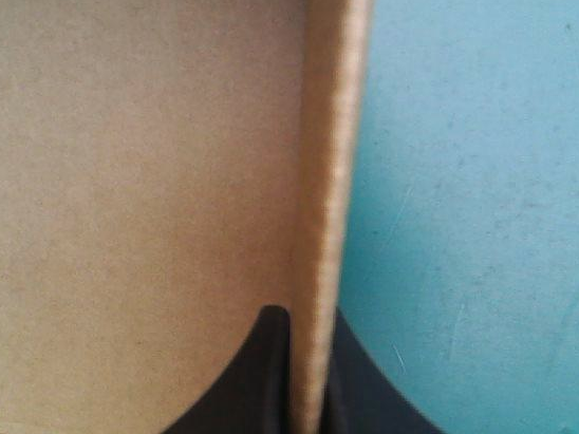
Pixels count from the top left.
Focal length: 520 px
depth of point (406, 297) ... 23.2 cm
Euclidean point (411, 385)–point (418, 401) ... 0.8 cm
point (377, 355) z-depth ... 23.6 cm
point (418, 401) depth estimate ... 23.4 cm
